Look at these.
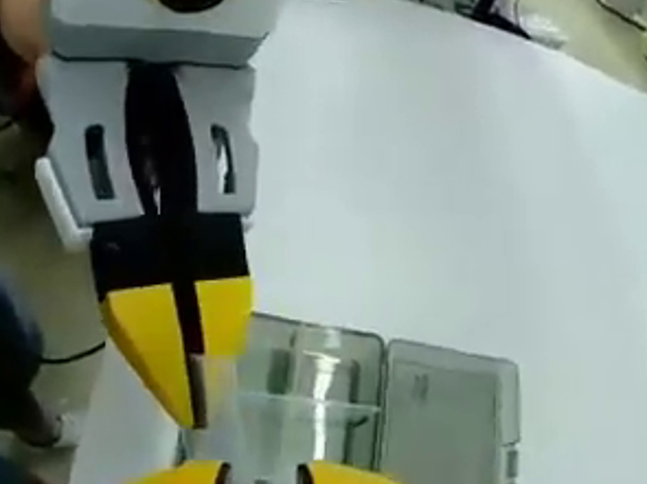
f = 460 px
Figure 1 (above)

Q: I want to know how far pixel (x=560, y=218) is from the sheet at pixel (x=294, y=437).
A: 38.7 cm
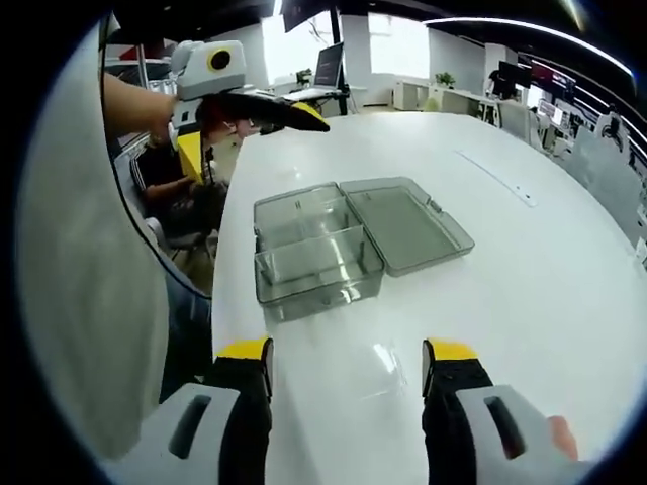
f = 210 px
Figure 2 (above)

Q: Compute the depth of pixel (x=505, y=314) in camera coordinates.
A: 17.6 cm
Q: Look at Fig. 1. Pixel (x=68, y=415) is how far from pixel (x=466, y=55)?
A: 106.6 cm
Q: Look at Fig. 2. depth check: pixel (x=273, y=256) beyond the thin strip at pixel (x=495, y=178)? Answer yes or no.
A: no
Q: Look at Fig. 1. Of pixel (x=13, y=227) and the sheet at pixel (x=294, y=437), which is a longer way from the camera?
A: pixel (x=13, y=227)
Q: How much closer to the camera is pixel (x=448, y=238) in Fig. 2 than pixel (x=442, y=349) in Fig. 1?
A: 8.6 cm
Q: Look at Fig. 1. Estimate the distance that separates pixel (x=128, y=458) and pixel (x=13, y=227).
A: 113.5 cm
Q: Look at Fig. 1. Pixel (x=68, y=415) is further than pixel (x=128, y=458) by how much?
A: 60.7 cm
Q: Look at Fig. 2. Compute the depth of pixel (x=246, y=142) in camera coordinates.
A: 66.5 cm
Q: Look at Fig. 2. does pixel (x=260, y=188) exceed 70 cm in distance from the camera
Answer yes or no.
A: no
